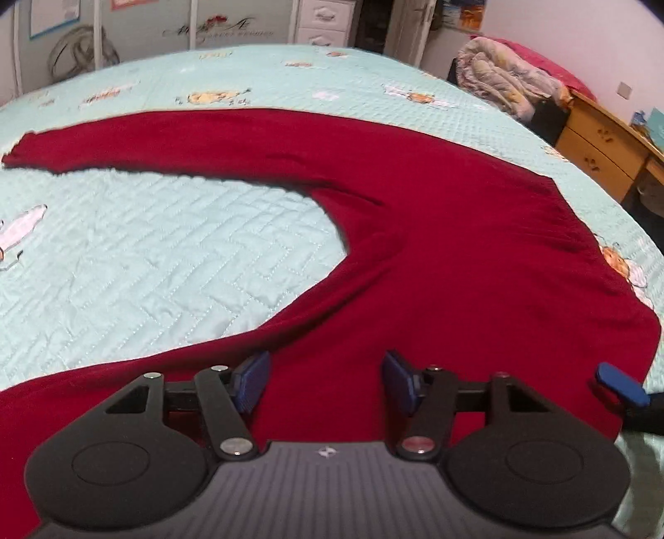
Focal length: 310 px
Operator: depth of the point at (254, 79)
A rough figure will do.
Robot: 57 cm.
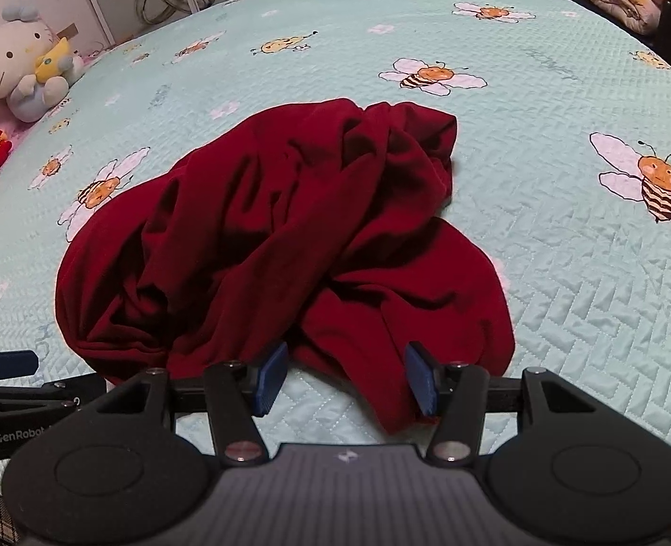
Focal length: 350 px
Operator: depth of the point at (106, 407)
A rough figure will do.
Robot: 7 cm.
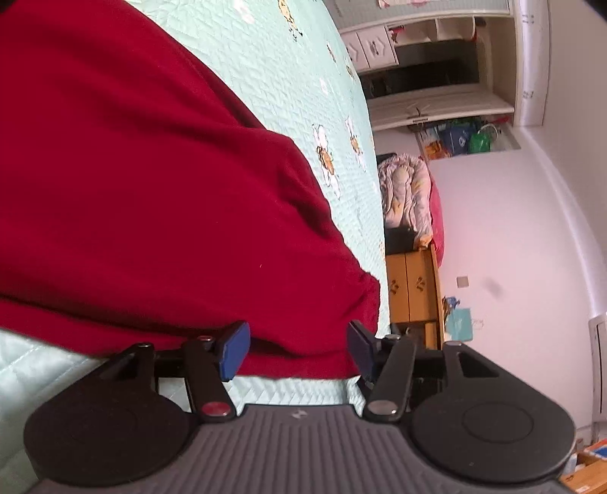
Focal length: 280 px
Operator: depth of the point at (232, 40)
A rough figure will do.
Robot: 25 cm.
